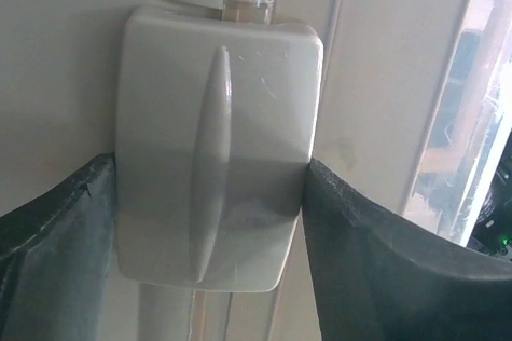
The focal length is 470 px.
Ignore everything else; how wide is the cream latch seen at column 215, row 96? That'd be about 0.055 m.
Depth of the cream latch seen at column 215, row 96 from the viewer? Looks like 0.127 m.
